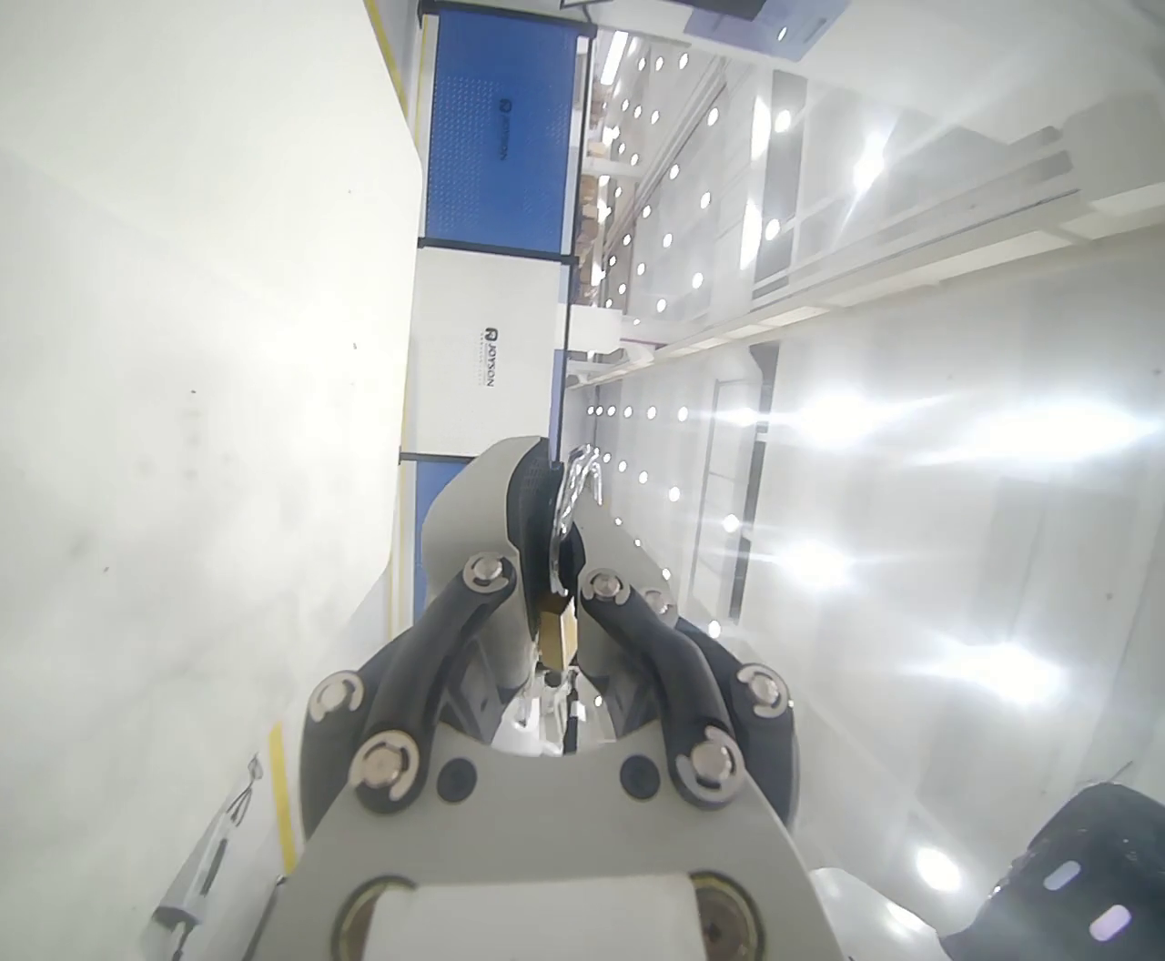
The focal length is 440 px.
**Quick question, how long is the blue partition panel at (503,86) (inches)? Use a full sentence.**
The longest measurement of the blue partition panel at (503,86) is around 54.6 inches.

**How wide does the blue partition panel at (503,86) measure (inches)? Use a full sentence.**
Side to side, the width of the blue partition panel at (503,86) is about 32.8 inches.

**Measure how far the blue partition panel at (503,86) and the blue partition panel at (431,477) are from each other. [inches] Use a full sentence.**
The vector from the blue partition panel at (503,86) to the blue partition panel at (431,477) has a length of 96.1 inches.

